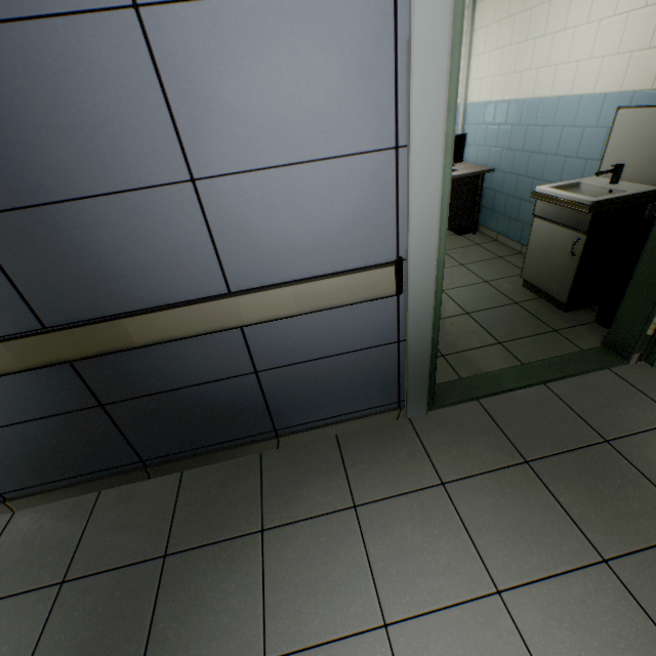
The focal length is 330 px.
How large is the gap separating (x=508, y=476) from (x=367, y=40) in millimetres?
2104

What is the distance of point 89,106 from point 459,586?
91.7 inches

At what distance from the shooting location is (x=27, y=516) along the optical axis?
1956 mm

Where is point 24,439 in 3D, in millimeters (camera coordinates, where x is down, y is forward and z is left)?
(592, 1747, 1619)

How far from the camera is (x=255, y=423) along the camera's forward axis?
2.00 m

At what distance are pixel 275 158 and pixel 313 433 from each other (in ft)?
5.20

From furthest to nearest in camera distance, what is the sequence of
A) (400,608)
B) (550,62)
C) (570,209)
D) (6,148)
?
(550,62) → (570,209) → (400,608) → (6,148)

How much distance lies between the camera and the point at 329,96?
1.19m

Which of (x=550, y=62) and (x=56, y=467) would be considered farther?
(x=550, y=62)

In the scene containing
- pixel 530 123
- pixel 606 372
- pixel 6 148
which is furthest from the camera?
pixel 530 123

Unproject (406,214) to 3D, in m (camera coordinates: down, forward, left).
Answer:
(-0.51, 1.48, -0.35)

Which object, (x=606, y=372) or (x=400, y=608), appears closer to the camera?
(x=400, y=608)

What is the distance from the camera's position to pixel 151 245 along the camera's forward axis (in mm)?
1351

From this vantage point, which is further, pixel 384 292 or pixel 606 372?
pixel 606 372

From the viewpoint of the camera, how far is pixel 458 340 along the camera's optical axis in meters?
2.81

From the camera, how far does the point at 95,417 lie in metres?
1.76

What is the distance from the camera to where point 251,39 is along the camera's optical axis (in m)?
1.07

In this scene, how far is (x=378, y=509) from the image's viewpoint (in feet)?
5.69

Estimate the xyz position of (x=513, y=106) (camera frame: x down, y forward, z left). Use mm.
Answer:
(-2533, 3744, -2112)

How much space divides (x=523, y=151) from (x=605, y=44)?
1.10 metres

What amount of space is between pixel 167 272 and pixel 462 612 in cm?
189

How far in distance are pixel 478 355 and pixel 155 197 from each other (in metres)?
2.43

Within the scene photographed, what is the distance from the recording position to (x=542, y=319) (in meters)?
2.92
